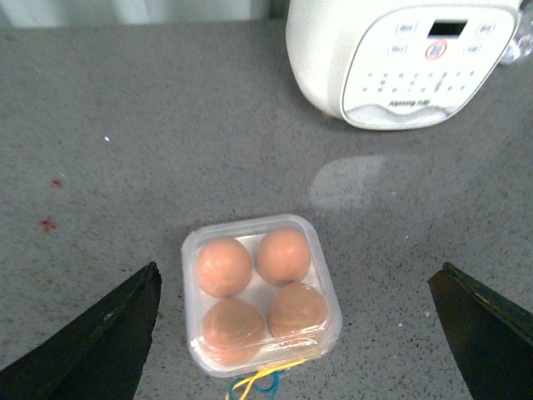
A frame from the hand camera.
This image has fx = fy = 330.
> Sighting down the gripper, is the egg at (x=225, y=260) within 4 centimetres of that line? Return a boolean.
false
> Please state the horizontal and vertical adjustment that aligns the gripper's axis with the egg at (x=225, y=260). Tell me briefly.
The gripper should go 36 millimetres left and 75 millimetres down.
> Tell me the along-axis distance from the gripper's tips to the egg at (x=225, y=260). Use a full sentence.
Along where the gripper points, the separation between its tips and the egg at (x=225, y=260) is 98 millimetres.
